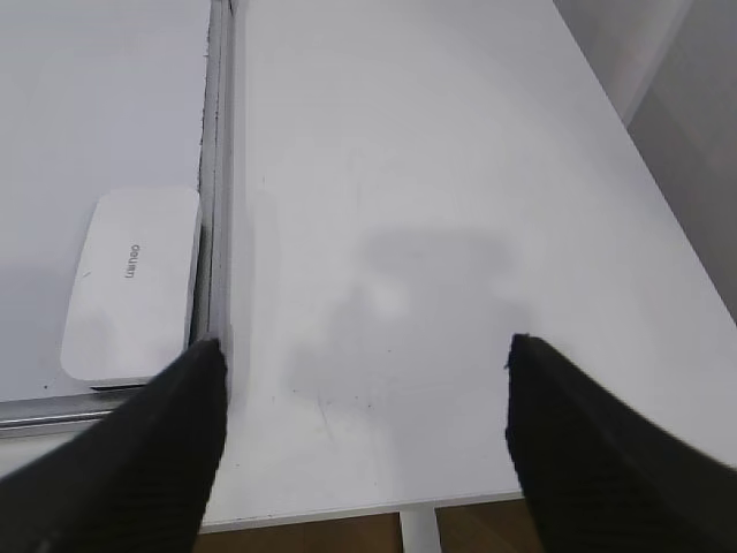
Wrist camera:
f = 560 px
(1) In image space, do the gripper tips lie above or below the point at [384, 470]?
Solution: Above.
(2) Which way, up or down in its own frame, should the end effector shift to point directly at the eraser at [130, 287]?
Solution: Down.
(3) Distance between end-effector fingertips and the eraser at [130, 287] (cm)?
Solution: 22.8 cm.
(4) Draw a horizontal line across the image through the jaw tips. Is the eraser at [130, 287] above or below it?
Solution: Above.
